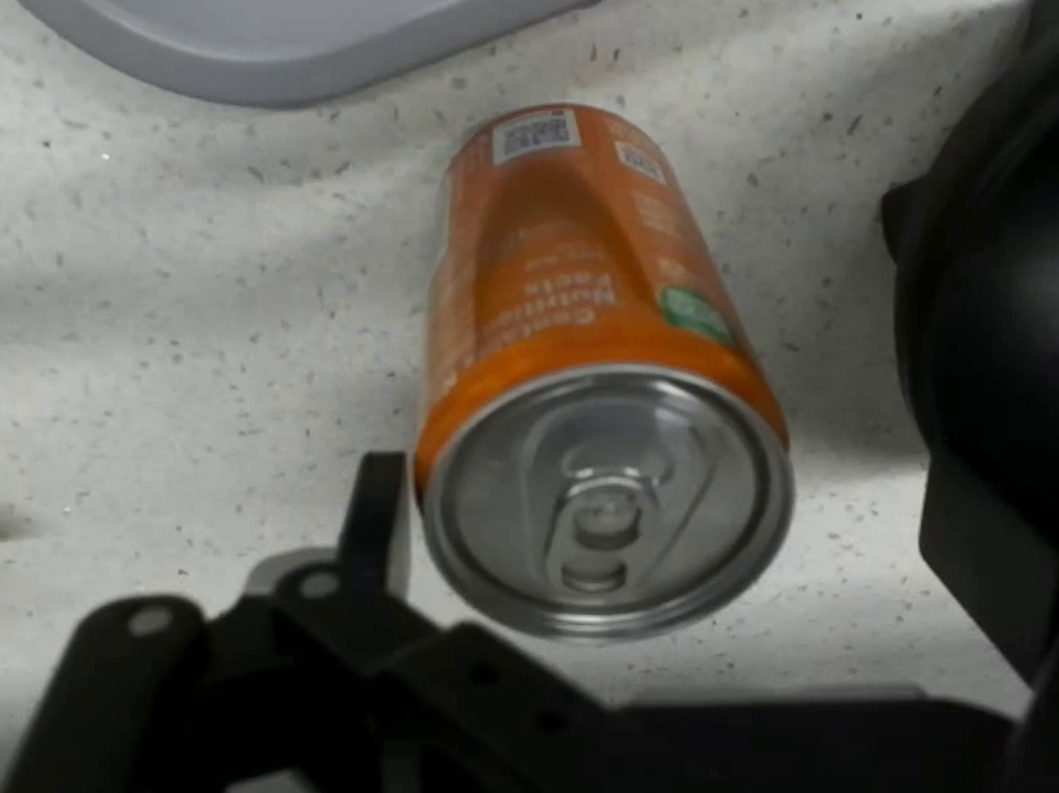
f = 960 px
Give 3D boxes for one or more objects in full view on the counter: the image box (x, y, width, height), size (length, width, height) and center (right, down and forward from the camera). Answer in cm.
orange soda can: [415, 105, 379, 536]; [5.3, 5.2, 10.4]; [0.8, -1.5, 18.0] cm

